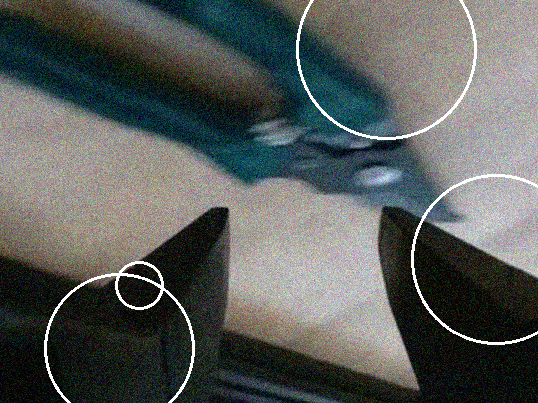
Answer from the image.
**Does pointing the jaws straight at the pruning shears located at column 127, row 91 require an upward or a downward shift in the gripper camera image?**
Up.

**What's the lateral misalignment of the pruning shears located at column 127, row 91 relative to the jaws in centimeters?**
4.2 centimeters left.

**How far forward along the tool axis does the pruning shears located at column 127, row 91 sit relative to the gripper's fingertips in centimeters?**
Roughly 2.1 centimeters.

